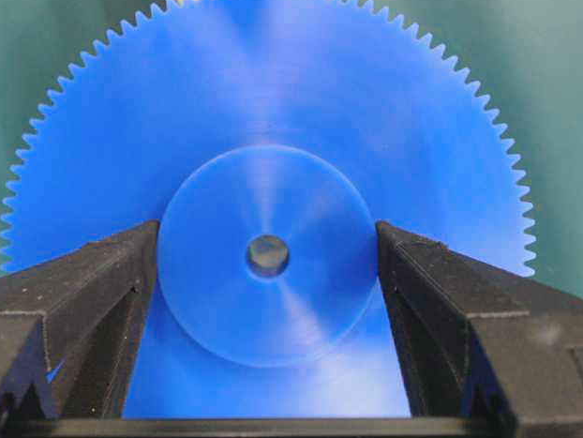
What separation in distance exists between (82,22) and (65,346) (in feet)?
0.749

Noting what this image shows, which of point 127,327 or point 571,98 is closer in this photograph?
point 127,327

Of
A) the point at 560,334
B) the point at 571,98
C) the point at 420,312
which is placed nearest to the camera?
the point at 560,334

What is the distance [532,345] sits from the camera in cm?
9.0

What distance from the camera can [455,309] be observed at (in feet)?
0.330

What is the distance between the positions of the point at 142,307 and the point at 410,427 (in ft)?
0.282

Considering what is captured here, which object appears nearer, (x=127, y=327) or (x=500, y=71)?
(x=127, y=327)

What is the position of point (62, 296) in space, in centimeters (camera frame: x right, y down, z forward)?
(-4.1, 1.4, 10.6)

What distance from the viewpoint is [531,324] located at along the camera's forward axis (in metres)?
0.093

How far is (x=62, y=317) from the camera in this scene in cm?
10.4

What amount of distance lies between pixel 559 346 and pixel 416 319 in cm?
4.9

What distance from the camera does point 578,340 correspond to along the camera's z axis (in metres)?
0.090

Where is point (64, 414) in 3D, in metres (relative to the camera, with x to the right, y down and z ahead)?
(-0.047, 0.040, 0.123)

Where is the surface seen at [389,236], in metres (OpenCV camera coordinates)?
(0.024, 0.004, 0.146)

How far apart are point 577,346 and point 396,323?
55 millimetres

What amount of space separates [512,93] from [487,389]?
20.0 centimetres

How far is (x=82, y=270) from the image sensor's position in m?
0.120

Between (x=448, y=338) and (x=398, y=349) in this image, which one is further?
(x=398, y=349)

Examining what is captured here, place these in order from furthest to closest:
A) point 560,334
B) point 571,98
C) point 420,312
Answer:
point 571,98, point 420,312, point 560,334

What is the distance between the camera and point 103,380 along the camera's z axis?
12.8 centimetres

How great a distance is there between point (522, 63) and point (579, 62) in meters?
0.023

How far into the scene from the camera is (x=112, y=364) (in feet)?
0.431

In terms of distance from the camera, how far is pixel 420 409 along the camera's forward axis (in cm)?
12.6
